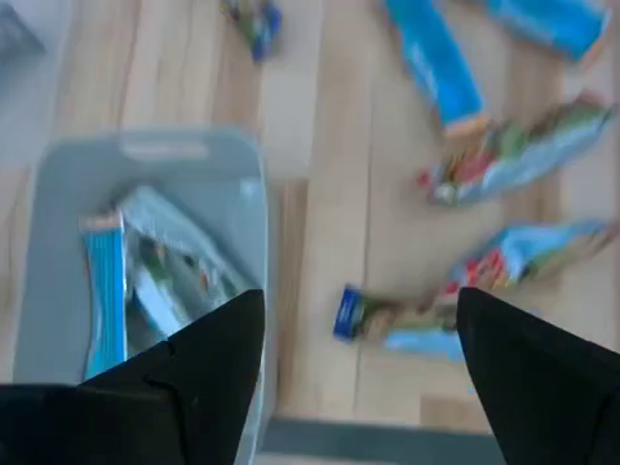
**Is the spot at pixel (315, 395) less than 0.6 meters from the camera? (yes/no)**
Yes

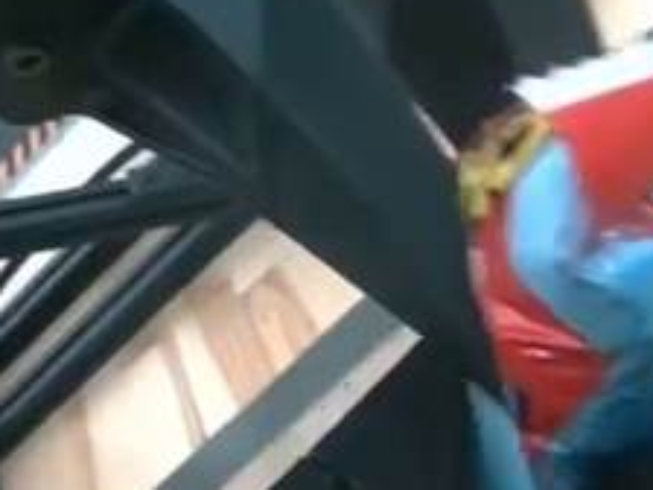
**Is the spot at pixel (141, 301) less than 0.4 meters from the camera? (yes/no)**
No

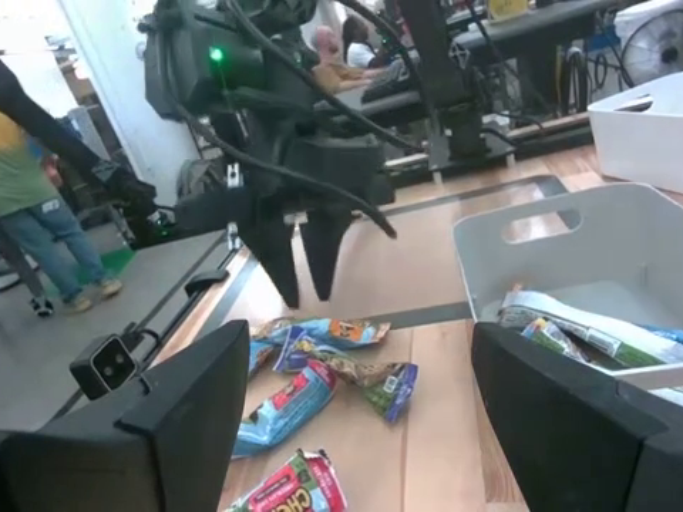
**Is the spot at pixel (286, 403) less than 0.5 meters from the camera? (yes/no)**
Yes

